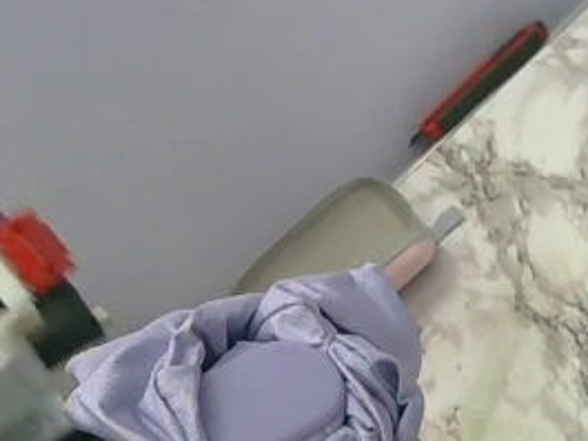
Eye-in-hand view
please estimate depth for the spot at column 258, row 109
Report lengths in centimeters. 79.7
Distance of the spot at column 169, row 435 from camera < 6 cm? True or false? false
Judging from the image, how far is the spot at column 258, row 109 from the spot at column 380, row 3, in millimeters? 141
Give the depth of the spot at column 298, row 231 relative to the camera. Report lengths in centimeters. 75.6
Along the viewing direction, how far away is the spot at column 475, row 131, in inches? 30.5
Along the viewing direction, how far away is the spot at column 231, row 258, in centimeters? 85.4
